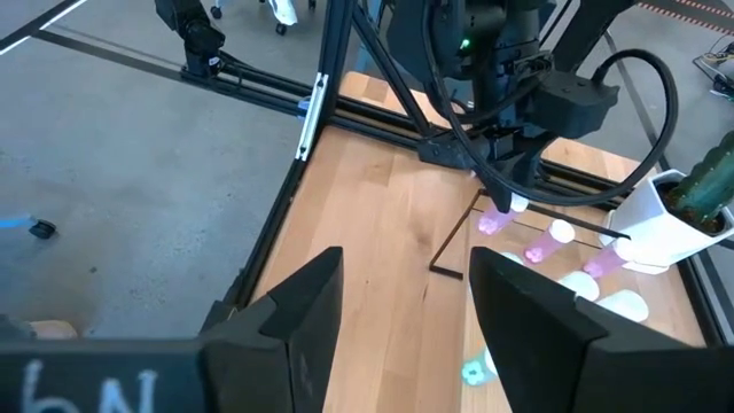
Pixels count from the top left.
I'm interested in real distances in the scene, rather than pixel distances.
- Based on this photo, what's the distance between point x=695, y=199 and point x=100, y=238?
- 65.0 inches
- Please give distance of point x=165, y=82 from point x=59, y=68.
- 19.1 inches
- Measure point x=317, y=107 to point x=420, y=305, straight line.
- 14.4 inches
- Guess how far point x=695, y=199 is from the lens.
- 22.0 inches
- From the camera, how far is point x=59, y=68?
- 70.4 inches
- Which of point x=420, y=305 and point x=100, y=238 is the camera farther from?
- Point x=100, y=238
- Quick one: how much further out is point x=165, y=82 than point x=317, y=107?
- 48.5 inches
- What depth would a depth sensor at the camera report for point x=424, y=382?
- 18.8 inches
